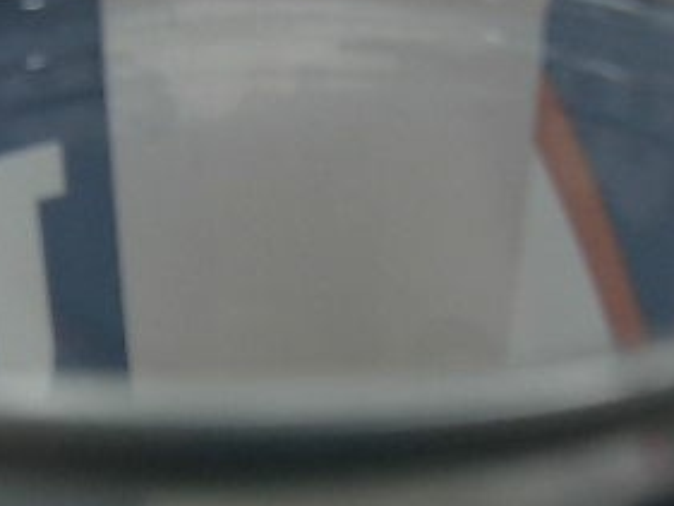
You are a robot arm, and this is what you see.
If you stretched a string from the spot at (567, 476) straight to the spot at (447, 406), how long would it be? Roughly is fine.
=> 0.01 meters
In this picture, how far from the camera is the spot at (389, 454)?
Options: 0.20 meters | 0.05 meters | 0.12 meters | 0.08 meters
=> 0.08 meters
Tell me the distance between the camera and the spot at (178, 404).
Options: 0.07 meters | 0.04 meters
=> 0.07 meters
